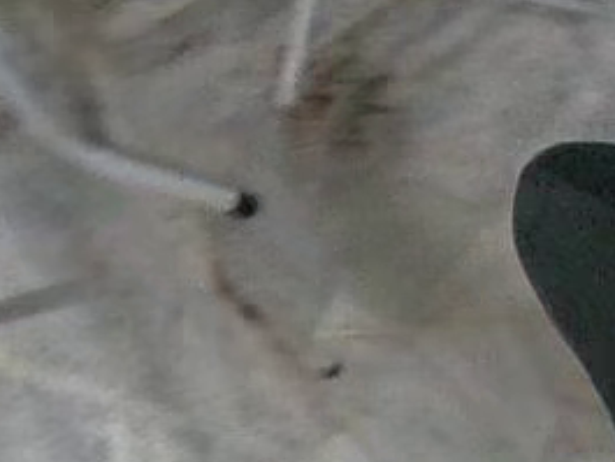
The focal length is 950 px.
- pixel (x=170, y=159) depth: 103.5 centimetres
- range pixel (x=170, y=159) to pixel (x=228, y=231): 11.2 centimetres
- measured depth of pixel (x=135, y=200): 98.8 centimetres
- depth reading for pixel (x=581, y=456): 94.2 centimetres
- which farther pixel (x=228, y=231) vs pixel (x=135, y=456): Pixel (x=228, y=231)
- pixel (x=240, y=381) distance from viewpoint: 89.9 centimetres
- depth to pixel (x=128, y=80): 109.2 centimetres
